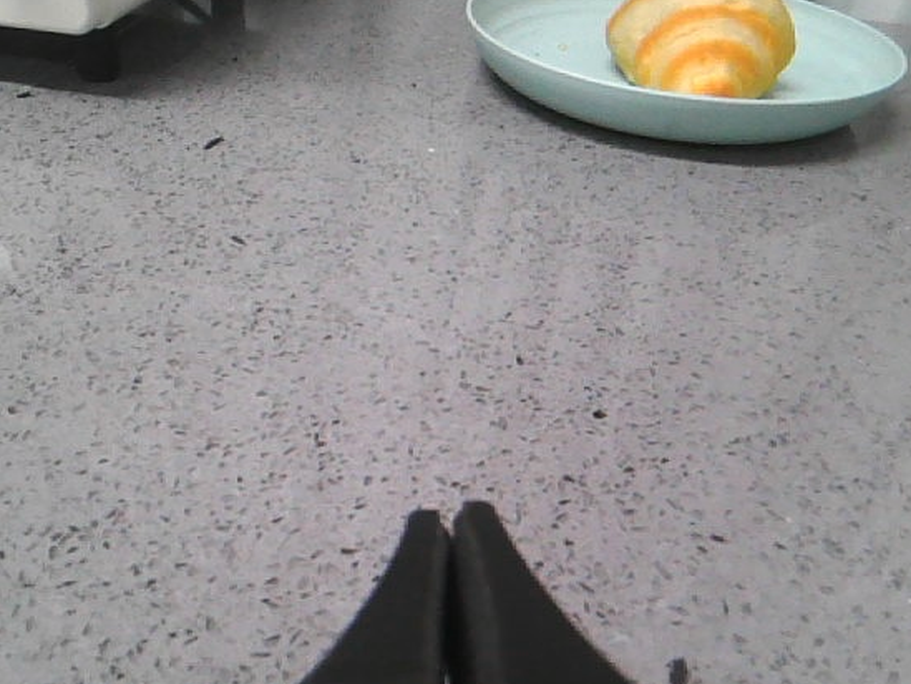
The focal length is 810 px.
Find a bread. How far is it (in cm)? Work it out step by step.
Position in the image: (702, 30)
Opposite edges: (606, 28), (793, 36)
Span in pixels = sqrt((793 - 606)^2 + (36 - 28)^2) = 187 px
True span: about 8.3 cm
Distance from the camera = focal length * true span / span in pixels = 810 * 8.3 / 187 = 36.0 cm
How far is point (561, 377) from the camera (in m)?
0.21
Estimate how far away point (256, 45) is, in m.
0.41
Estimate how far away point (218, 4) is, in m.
0.46
